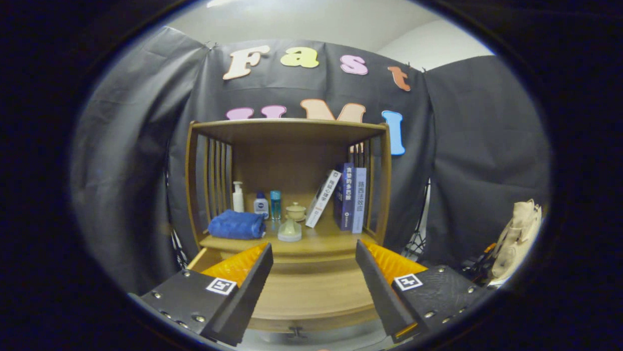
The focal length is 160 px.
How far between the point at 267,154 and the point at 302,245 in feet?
1.515

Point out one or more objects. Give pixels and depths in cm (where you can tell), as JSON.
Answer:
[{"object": "counter", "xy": [335, 240], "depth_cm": 45.6}, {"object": "wooden cabinet", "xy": [290, 195], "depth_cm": 71.0}, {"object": "beige bag", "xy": [518, 240]}, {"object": "drawer", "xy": [310, 295]}]

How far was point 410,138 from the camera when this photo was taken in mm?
874

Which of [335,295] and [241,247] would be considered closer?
[335,295]

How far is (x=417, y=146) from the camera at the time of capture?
862mm

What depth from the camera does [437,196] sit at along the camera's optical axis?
89.4 cm

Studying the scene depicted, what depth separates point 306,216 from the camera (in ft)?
2.064

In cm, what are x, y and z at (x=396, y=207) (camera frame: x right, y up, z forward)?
(51.4, -21.6, 87.8)

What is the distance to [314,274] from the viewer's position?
1.276 ft

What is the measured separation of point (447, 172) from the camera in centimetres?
82.6

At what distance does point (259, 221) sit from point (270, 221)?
16.3 cm

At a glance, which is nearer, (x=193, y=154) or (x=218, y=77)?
(x=193, y=154)

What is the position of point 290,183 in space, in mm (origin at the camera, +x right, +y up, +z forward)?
(-90, -38, 709)

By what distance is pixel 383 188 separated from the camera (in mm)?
420

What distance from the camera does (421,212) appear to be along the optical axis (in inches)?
38.21

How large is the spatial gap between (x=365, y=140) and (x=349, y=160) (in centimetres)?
16.7

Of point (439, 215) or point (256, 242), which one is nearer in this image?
point (256, 242)

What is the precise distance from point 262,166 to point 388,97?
0.909m
